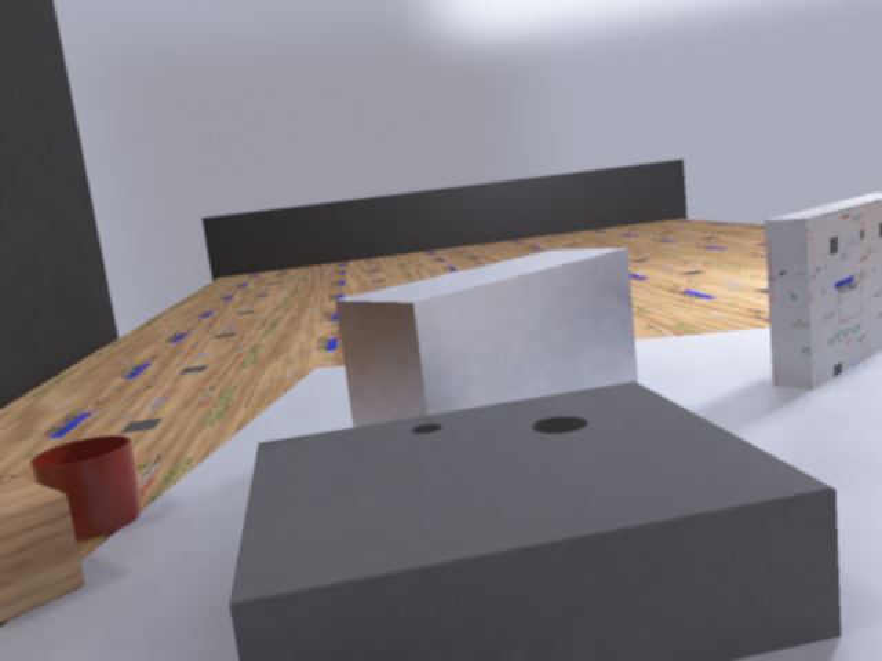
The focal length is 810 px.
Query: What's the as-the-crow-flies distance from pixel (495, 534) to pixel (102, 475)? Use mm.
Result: roughly 196 mm
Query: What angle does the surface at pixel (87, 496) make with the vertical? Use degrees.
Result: roughly 3°
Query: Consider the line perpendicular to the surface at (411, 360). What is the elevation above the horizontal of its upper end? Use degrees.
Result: roughly 0°
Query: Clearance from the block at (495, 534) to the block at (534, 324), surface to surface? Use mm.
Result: roughly 19 mm
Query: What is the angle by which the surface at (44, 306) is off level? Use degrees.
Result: roughly 90°
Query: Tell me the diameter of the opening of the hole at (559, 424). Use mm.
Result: roughly 18 mm
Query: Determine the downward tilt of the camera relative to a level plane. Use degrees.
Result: roughly 10°
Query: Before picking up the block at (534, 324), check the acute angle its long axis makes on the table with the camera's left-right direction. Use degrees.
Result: roughly 45°
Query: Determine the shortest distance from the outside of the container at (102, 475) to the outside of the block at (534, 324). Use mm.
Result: roughly 92 mm
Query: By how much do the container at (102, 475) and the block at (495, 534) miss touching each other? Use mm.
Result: roughly 74 mm
